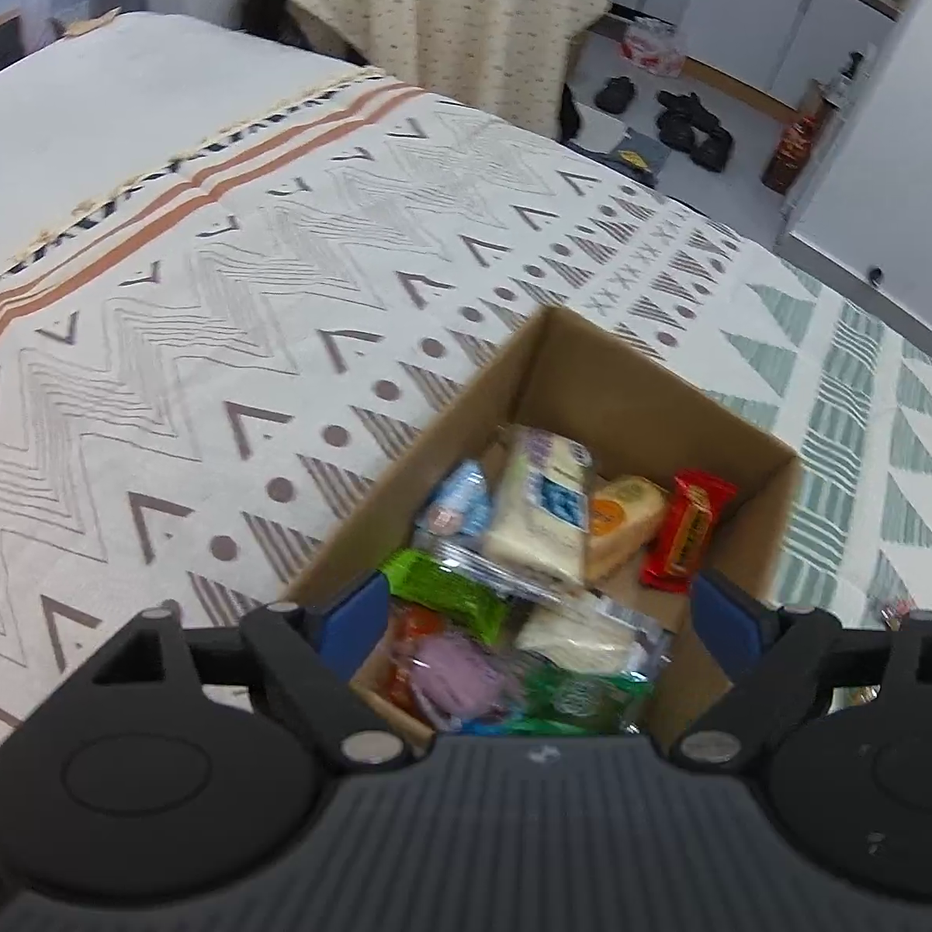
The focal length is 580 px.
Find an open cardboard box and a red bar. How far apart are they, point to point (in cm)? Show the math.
Open cardboard box: at (611, 388), depth ~ 29.9 cm
Red bar: at (684, 531), depth ~ 29.2 cm
Gap across the image ~ 8.4 cm
Depth gap = 29.9 - 29.2 = 0.7 cm
Straight-line distance = sqrt(gap across the image**2 + depth gap**2) = sqrt(8.4**2 + 0.7**2) = 8.4 cm
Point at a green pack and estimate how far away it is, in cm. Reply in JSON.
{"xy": [445, 587], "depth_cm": 25.1}
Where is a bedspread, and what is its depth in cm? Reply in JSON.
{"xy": [239, 311], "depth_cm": 36.2}
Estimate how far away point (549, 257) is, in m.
0.485
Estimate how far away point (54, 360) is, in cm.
29.9
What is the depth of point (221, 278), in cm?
37.8
